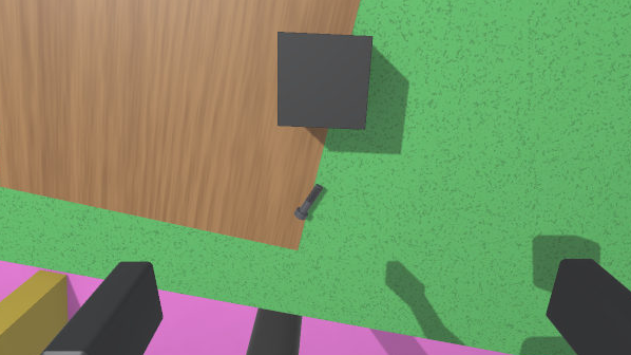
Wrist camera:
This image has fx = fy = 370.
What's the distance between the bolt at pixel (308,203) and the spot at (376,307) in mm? about 110 mm
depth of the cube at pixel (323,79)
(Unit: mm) about 194 mm
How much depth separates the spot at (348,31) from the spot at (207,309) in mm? about 1137 mm
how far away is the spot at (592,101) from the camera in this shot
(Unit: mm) about 240 mm
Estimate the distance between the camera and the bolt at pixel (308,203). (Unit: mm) about 263 mm
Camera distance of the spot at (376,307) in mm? about 302 mm
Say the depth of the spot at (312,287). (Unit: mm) about 297 mm
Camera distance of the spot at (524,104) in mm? about 242 mm
